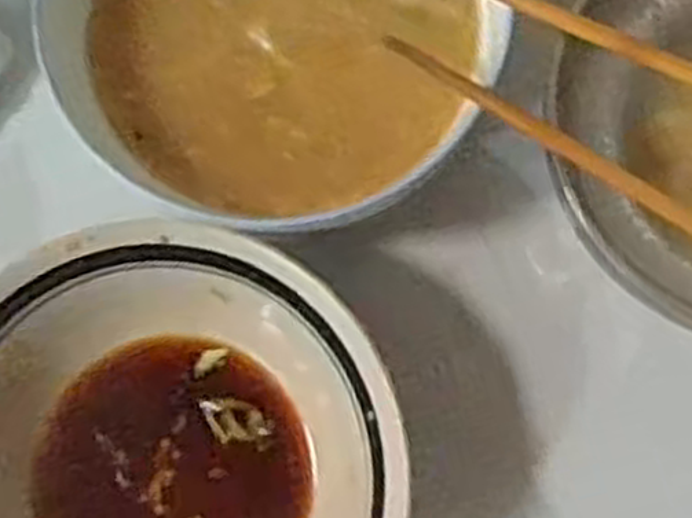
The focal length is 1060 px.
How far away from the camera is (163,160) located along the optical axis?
400 mm

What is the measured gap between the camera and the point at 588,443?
41.1 centimetres

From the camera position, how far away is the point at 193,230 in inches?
14.92

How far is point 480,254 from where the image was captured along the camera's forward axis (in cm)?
42.3

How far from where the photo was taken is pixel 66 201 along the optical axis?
44.2cm

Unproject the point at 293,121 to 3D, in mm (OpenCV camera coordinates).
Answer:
(-20, -53, 404)

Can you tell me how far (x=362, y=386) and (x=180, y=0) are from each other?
0.556ft

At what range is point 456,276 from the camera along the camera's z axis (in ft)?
1.393

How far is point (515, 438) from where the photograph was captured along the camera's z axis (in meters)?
0.415

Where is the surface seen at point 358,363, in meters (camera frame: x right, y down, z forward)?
(0.004, 0.035, 0.363)

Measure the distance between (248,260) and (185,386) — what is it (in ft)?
0.202

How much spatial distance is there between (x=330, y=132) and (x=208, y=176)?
4.9 centimetres

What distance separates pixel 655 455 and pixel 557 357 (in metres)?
0.052

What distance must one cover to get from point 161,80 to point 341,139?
7.4cm

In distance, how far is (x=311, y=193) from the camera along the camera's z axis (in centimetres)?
39.5

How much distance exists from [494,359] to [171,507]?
0.134 m

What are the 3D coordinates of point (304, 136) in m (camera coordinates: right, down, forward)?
(-0.016, -0.047, 0.403)

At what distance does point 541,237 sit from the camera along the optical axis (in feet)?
1.368
